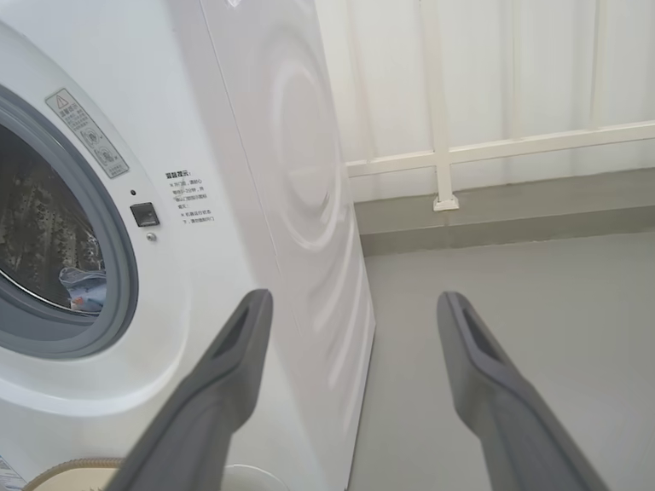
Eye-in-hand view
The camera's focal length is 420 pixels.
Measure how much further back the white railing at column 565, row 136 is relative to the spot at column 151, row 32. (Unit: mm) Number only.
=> 846
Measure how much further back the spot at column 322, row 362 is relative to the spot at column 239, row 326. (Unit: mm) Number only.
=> 451
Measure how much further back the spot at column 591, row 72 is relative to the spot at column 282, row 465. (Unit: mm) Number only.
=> 595
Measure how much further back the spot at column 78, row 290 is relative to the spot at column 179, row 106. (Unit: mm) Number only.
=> 257
